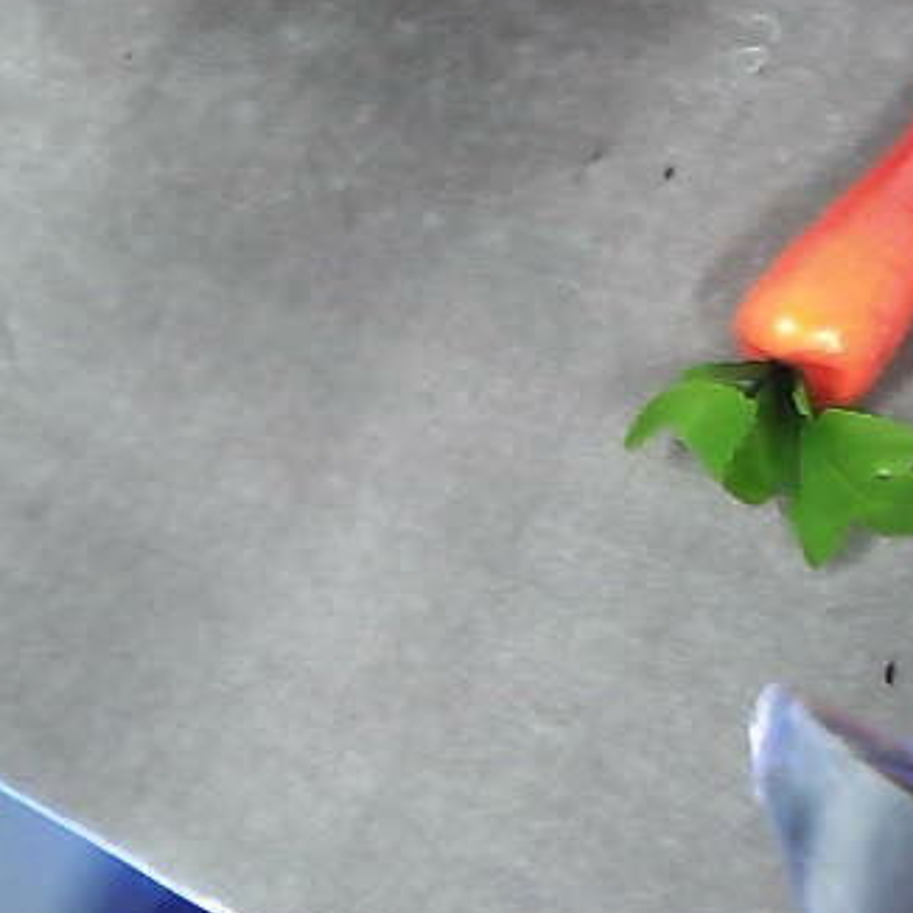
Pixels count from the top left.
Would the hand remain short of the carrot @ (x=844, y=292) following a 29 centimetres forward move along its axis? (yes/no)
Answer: no
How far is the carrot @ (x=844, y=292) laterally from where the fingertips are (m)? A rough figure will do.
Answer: right by 0.13 metres
